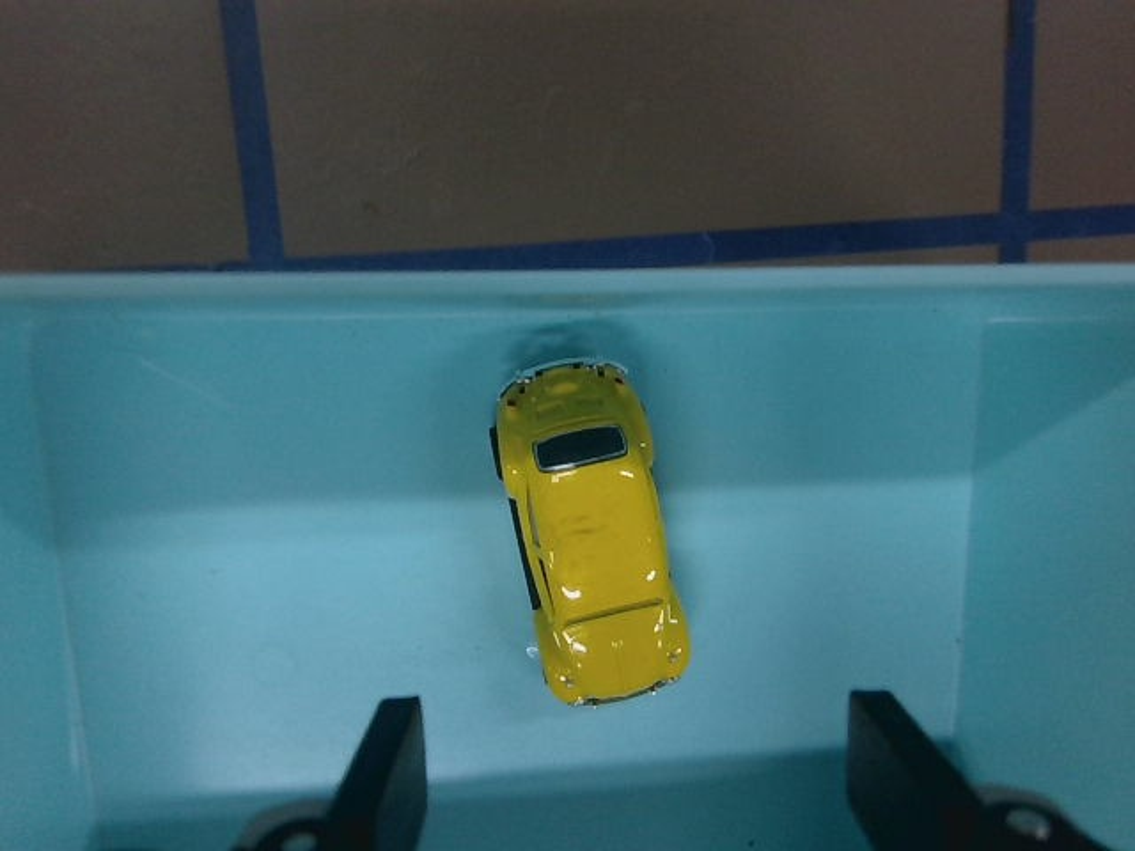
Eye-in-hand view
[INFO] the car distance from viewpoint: 8 inches
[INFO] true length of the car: 4 inches
